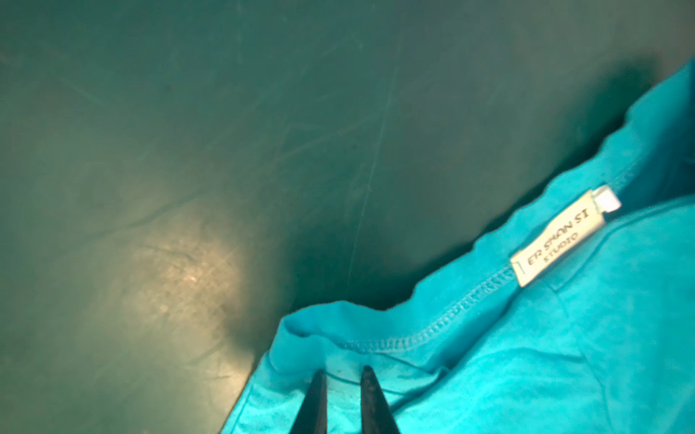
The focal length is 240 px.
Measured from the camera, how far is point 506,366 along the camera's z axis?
111mm

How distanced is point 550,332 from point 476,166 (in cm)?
8.2

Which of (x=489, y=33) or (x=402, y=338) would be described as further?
(x=402, y=338)

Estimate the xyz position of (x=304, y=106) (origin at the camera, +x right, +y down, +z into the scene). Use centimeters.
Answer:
(-1.2, -3.2, 7.3)

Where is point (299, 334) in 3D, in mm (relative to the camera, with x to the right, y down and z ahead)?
(-17, 39, 89)

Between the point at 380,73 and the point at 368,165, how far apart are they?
2.6 centimetres

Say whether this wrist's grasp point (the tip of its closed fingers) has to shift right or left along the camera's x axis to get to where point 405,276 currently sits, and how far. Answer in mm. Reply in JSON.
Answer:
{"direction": "right", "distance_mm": 24}

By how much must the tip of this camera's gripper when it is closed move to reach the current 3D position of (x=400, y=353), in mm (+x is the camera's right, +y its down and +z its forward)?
(23, -1, 4)

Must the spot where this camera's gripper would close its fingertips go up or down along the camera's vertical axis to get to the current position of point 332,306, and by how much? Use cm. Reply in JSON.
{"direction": "up", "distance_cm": 2.1}

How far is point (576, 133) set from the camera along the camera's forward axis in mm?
91

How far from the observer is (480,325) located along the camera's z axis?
10.5 centimetres

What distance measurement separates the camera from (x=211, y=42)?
6.5 cm

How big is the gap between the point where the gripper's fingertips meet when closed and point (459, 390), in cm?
5.7

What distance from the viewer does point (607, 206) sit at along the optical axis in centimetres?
10.2

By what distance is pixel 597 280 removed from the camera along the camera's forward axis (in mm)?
108

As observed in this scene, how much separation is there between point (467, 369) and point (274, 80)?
128 mm

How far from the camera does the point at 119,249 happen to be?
0.244ft

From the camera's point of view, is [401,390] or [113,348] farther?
[401,390]

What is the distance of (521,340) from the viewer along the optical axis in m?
0.107

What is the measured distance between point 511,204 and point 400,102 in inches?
2.29

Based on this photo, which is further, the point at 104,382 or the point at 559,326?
the point at 559,326

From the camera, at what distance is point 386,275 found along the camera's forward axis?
92 mm

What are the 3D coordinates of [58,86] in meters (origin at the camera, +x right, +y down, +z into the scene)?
(-0.074, -0.032, 0.062)

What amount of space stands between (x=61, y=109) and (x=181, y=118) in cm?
2.9

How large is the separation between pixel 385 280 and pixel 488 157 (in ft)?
0.183
